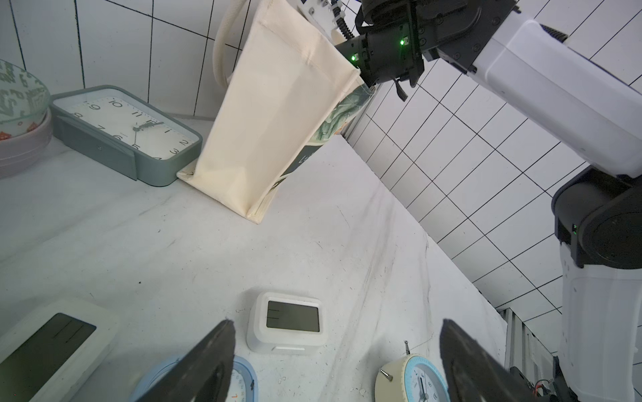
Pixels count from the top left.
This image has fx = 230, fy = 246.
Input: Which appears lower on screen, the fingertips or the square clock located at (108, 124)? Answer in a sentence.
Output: The fingertips are lower in the picture.
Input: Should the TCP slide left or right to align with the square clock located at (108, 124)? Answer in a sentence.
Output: I'd say left.
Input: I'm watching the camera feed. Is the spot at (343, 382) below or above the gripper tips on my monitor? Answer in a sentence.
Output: The spot at (343, 382) appears below the gripper tips in the image.
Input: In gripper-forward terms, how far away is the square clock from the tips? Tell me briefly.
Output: 23.3 cm.
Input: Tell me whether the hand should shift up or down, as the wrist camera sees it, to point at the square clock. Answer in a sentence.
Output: Go up.
